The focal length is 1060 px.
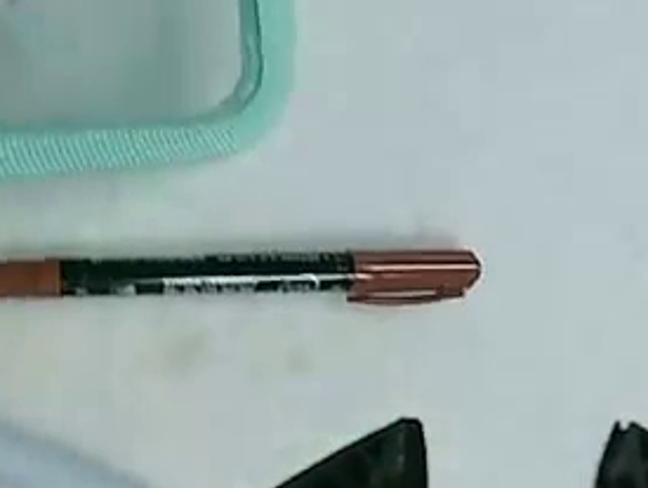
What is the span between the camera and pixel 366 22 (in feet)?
1.019

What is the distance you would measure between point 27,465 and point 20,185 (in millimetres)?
69

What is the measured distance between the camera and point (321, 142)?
305 mm

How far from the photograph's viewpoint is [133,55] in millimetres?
289

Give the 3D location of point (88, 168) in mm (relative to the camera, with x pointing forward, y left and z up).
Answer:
(273, 57, 18)

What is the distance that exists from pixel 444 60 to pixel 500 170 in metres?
0.038

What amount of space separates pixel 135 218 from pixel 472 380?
0.110 meters

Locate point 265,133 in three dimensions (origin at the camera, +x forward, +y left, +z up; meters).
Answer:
(0.298, 0.016, 0.030)

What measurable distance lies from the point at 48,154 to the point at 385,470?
169mm

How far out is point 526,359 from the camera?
326 millimetres

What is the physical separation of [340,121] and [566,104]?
0.077 metres

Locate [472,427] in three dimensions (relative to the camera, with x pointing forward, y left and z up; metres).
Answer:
(0.320, -0.045, -0.056)

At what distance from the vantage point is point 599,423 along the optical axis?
33.5 cm

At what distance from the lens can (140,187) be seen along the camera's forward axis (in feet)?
0.946

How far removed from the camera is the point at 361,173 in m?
0.309

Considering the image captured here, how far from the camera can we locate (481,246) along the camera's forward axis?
32.0 centimetres

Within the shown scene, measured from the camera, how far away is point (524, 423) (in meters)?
0.326

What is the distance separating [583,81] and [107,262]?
0.158 meters
